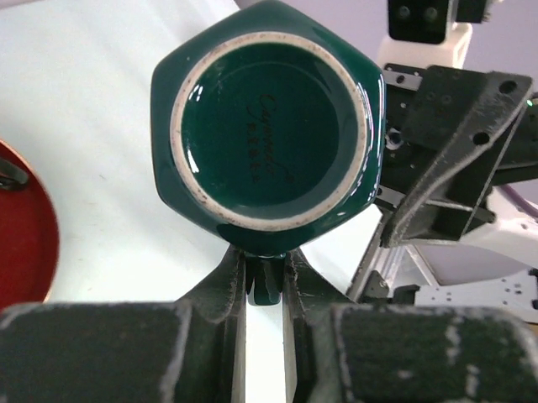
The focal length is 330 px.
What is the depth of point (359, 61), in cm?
8.5
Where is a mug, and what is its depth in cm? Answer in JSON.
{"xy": [267, 105], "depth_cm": 8.8}
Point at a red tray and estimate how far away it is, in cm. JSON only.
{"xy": [29, 224], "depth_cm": 36.7}
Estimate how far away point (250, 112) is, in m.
0.089
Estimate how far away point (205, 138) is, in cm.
8.7
